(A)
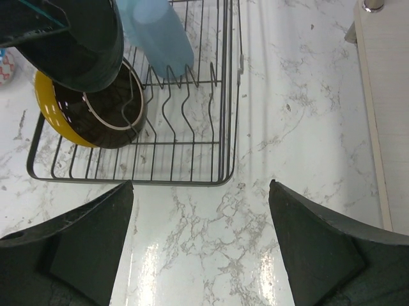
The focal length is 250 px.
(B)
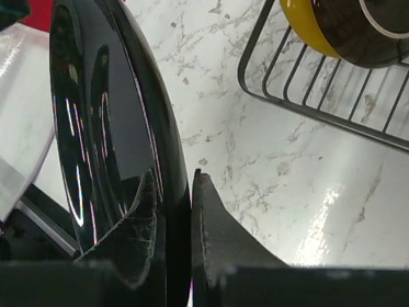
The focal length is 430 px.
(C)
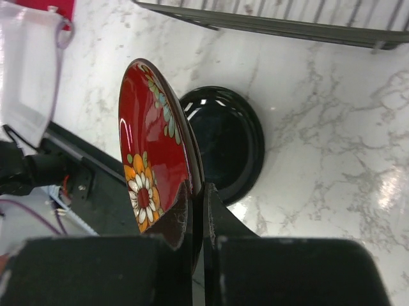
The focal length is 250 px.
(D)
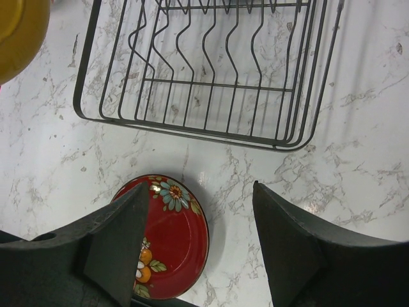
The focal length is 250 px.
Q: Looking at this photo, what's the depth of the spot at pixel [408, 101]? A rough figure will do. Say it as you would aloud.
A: Two hundred seventy-eight millimetres
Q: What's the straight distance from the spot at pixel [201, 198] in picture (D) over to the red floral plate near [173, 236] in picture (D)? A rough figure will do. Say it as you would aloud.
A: Sixty-two millimetres
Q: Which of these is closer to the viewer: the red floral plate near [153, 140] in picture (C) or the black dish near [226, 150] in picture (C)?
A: The red floral plate
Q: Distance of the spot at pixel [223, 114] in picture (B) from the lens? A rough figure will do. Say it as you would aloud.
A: Four hundred seventy millimetres
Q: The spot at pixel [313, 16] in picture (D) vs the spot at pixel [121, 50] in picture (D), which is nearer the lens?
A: The spot at pixel [313, 16] in picture (D)
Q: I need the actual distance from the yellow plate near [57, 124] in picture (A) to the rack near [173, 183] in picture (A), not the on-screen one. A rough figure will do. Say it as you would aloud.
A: One hundred seventy-five millimetres
